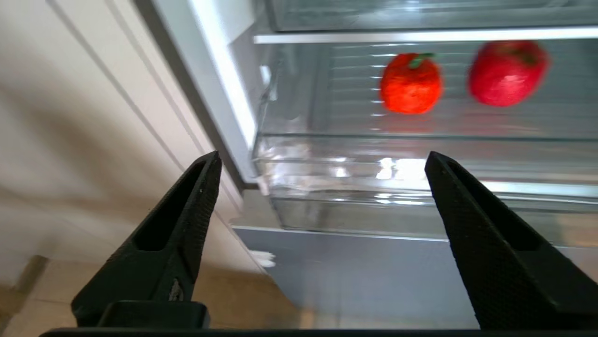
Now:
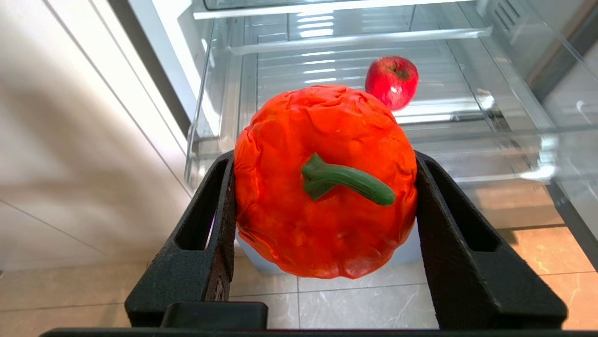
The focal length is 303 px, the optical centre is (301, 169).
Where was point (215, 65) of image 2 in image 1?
[277, 97]
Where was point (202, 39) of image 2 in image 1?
[262, 66]
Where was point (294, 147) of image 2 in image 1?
moved
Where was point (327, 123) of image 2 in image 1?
moved
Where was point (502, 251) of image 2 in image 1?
on the gripper
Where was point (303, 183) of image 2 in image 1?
moved
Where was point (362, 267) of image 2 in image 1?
moved
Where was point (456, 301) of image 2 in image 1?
on the gripper
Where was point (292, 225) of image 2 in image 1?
moved
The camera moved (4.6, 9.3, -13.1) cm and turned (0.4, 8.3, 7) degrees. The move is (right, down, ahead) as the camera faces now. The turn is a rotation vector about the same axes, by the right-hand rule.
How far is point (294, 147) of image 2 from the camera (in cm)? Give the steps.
Same point in image 1: it moved, so can't triangulate
Estimated depth ≈ 9.6 cm
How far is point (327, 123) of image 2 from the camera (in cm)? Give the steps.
Same point in image 1: it moved, so can't triangulate
Estimated depth ≈ 9.4 cm
